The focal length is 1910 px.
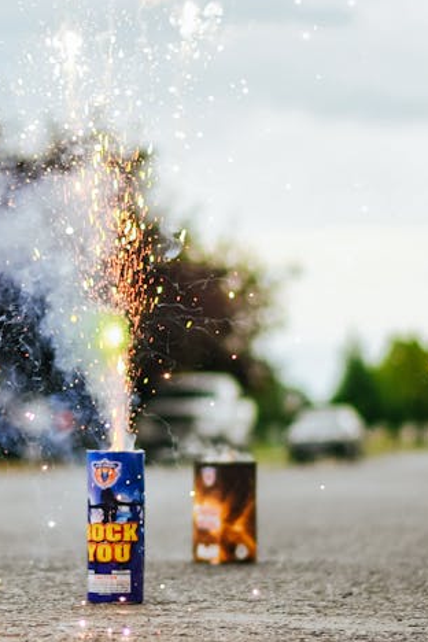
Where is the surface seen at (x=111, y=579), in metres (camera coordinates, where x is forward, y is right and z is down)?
(8.10, -0.43, 1.10)

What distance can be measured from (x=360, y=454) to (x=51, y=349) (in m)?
33.9

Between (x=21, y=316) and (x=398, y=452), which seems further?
(x=398, y=452)

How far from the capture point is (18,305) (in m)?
11.1

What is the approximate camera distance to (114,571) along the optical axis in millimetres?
8092

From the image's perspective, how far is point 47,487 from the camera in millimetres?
21968

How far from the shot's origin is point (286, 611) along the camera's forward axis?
8.00 metres

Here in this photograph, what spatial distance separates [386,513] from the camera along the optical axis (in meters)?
17.0

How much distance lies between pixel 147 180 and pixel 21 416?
6.95 metres

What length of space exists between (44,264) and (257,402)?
50001 millimetres

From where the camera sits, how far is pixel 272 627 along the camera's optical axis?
7.31 m

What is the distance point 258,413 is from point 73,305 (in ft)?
173

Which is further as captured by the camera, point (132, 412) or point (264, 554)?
point (264, 554)

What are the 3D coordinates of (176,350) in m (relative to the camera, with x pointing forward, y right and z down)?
(9.49, -0.19, 0.15)

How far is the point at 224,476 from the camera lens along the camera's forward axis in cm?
1079

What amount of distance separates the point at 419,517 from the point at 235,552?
569 centimetres

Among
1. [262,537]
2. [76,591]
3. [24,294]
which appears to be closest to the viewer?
[76,591]

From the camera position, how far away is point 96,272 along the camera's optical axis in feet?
30.9

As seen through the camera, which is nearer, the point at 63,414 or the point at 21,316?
the point at 21,316

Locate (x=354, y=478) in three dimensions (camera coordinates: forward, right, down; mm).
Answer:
(28362, 2072, 2319)

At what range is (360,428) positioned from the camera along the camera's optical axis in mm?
45648

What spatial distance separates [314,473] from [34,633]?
80.3 feet

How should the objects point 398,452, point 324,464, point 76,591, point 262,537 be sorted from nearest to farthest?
point 76,591 < point 262,537 < point 324,464 < point 398,452
